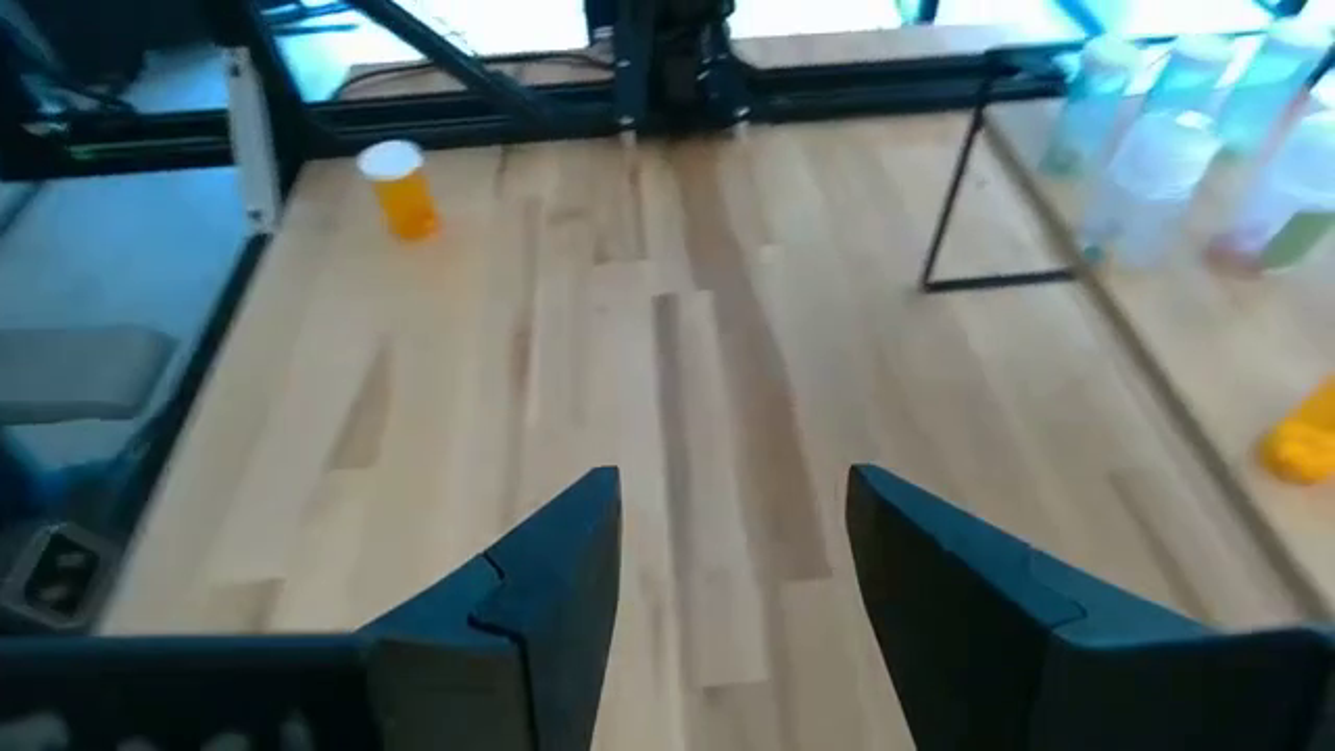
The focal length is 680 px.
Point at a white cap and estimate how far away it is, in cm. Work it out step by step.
Location: (1110, 55)
Endpoints: (1081, 54), (1139, 54)
Size in pixels = 1139 - 1081 = 58 px
Real size ≈ 2.8 cm
Distance = focal length * real size / size in pixels = 680 * 2.8 / 58 = 32.8 cm
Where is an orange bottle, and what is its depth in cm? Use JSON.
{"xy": [1300, 441], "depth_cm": 22.9}
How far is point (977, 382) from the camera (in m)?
0.445
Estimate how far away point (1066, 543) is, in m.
0.373
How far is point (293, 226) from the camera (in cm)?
56.6
